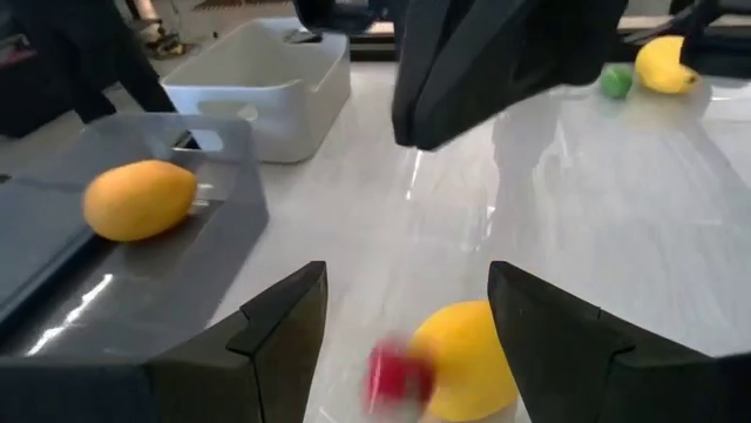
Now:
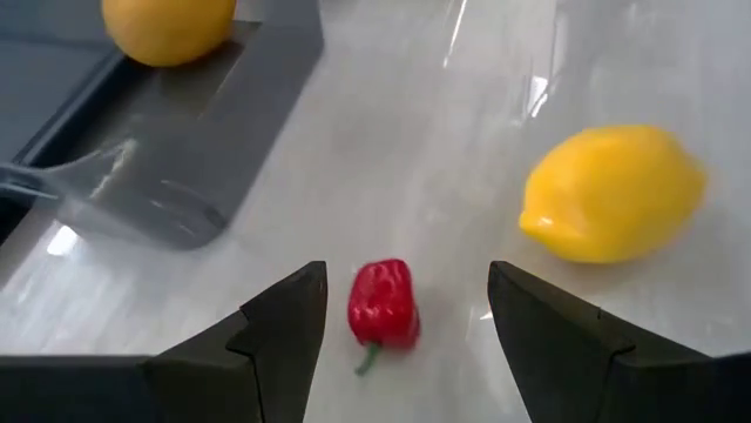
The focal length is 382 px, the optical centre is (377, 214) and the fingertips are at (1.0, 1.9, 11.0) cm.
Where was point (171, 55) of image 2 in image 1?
[136, 233]
